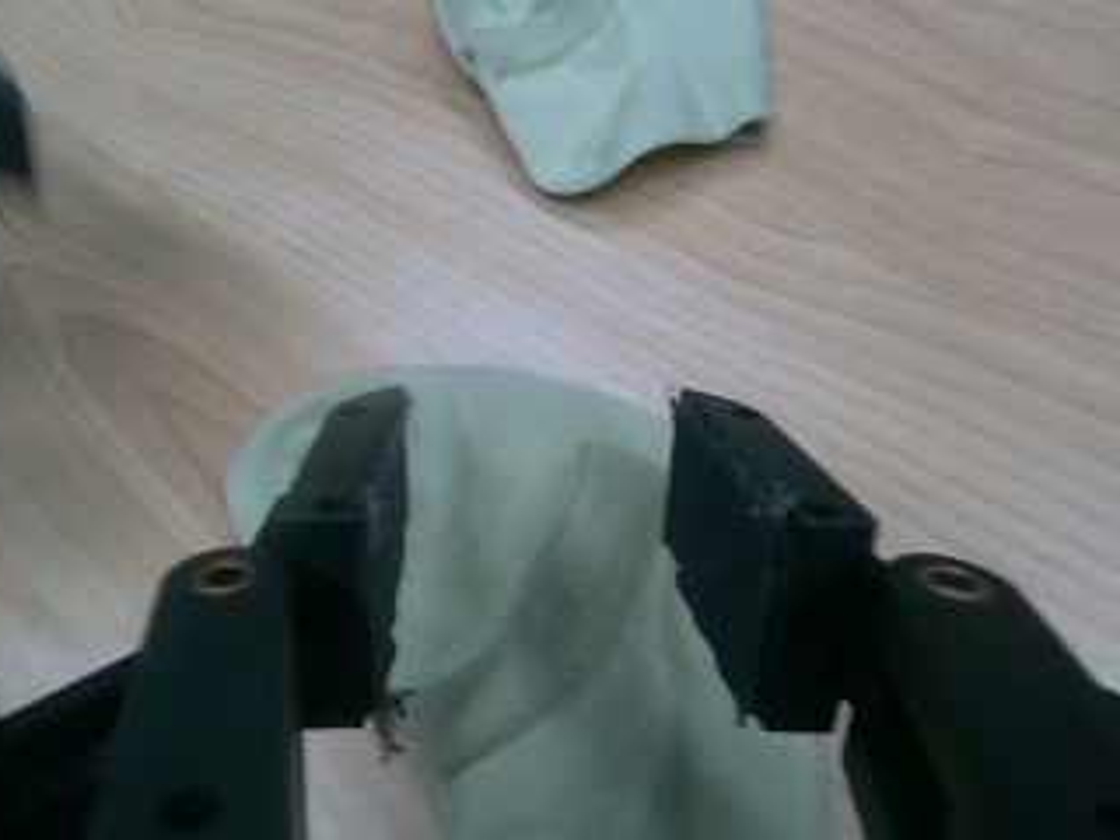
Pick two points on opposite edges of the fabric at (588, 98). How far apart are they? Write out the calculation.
Physical span: about 7.1 cm
Edges: (491, 98), (768, 98)
Span in the image = 768 - 491 = 277 px
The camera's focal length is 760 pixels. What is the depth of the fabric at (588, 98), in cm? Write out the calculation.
Depth = focal length * physical span / span in the image = 760 * 7.1 / 277 = 19.5 cm
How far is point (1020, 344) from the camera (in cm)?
16.6
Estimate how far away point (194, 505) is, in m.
0.17
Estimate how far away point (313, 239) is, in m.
0.20
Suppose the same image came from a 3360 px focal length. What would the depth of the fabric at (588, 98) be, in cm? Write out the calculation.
Depth = focal length * physical span / span in the image = 3360 * 7.1 / 277 = 86.1 cm
